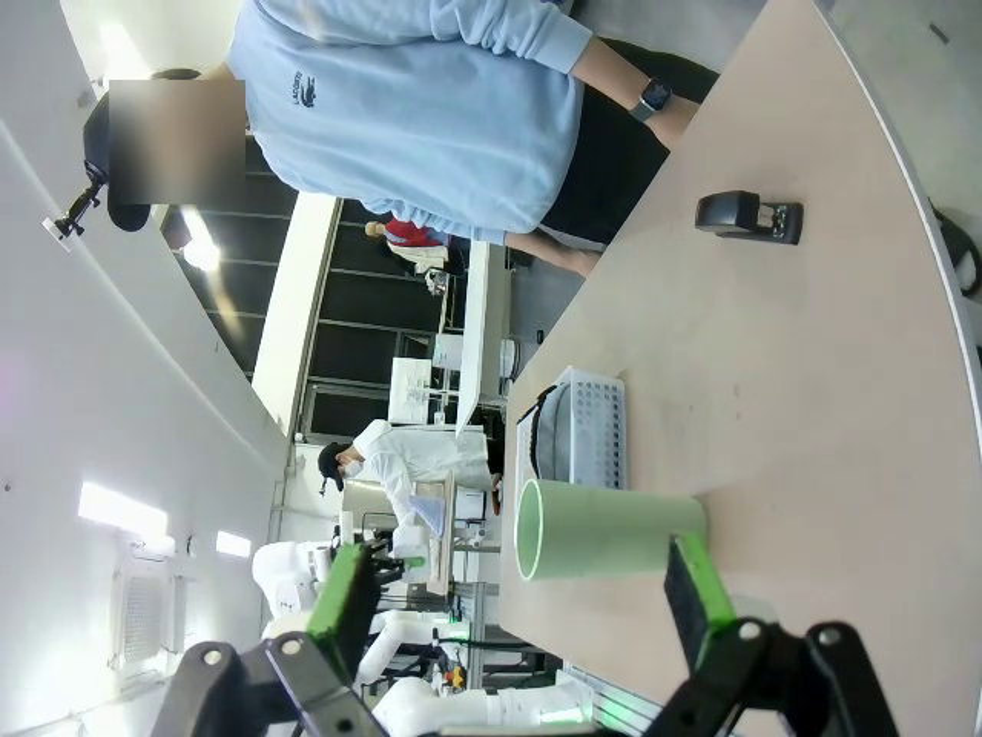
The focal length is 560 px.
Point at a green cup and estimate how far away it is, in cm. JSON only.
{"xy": [574, 530], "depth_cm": 42.5}
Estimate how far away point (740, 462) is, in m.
0.422
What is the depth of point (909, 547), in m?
0.238
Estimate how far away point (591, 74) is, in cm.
61.6
